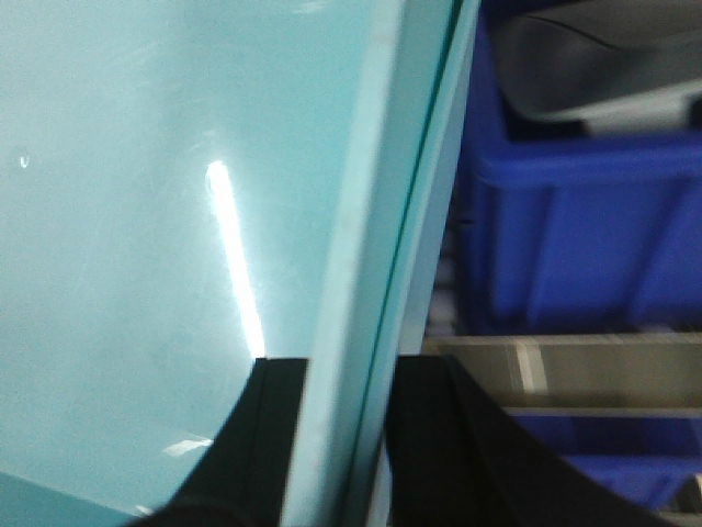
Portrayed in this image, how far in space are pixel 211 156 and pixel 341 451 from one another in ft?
0.477

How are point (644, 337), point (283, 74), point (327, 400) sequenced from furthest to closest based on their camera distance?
point (644, 337) → point (283, 74) → point (327, 400)

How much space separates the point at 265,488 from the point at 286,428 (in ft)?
0.041

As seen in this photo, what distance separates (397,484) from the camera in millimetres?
76

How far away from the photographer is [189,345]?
208 millimetres

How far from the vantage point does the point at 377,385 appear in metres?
0.096

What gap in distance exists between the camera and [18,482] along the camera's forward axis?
0.235m

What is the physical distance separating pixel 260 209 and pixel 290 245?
0.057 feet

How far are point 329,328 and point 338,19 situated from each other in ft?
0.497

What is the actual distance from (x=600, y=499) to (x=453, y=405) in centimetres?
3.0

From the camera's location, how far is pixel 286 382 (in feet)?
0.316

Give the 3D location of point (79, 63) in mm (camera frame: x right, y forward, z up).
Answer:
(-105, 212, 71)

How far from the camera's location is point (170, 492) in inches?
8.55

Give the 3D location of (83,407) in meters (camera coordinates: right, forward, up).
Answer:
(-0.109, 0.223, -0.066)

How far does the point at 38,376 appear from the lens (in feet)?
0.754

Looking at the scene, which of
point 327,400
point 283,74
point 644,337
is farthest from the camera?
point 644,337

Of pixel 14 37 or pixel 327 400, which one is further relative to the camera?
pixel 14 37

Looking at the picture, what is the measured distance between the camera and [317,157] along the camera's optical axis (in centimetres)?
20.0

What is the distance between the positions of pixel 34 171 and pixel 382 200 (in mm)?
189

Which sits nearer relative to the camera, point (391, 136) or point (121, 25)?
point (391, 136)

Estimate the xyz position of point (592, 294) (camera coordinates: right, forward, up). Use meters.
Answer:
(0.161, 0.364, -0.033)

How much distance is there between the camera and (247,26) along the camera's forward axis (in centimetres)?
20.3

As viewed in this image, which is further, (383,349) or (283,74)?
(283,74)
